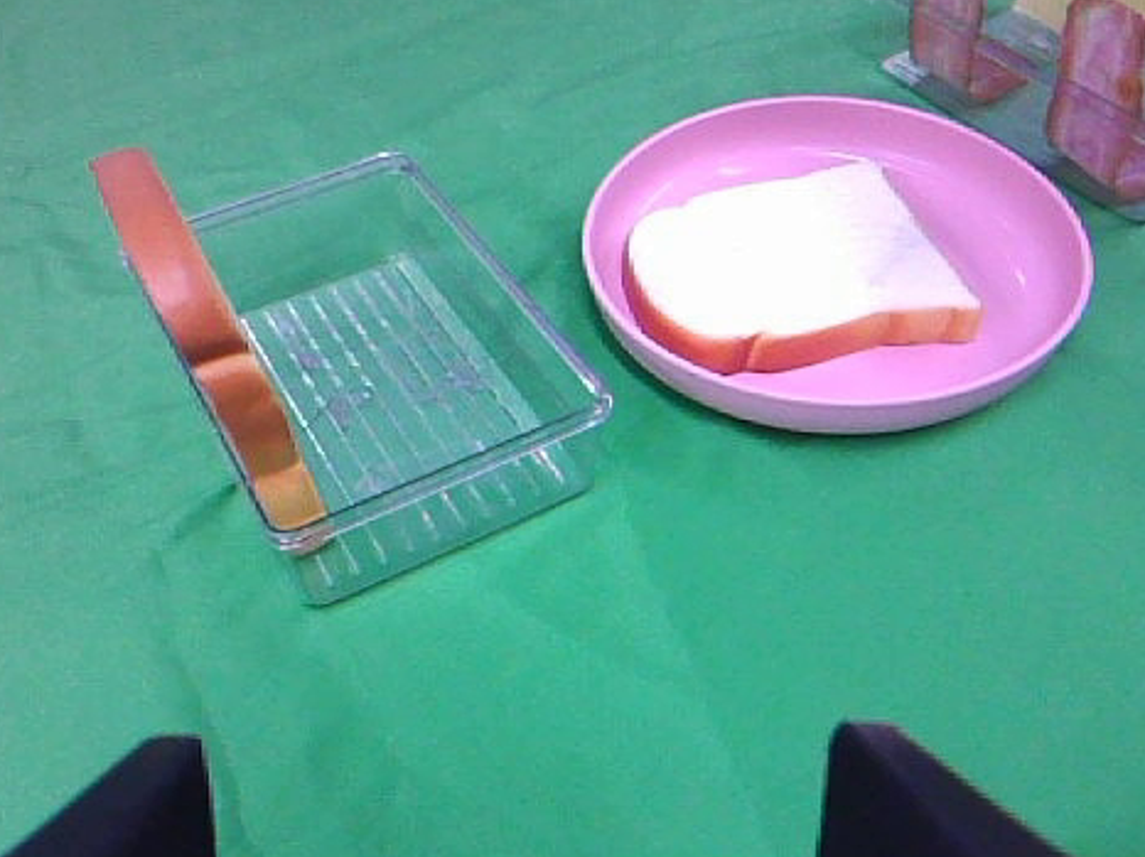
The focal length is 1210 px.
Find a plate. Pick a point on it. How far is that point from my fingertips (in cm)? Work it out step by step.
Where the fingertips would meet: at (510, 814), depth ≈ 12.1 cm
Plate: at (998, 219), depth ≈ 54.7 cm
Forward = object depth - fingertip depth = 54.7 - 12.1 = 42.6 cm
Right of the fingertips ≈ 21.9 cm
Down from the fingertips ≈ -15.6 cm
Straight-line distance = sqrt(forward^2 + right^2 + down^2) = sqrt(42.6^2 + 21.9^2 + (-15.6)^2) = 50.4 cm
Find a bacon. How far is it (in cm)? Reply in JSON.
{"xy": [1097, 126], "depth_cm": 55.6}
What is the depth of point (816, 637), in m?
0.42
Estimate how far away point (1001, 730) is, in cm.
39.7
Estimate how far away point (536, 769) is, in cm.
39.5
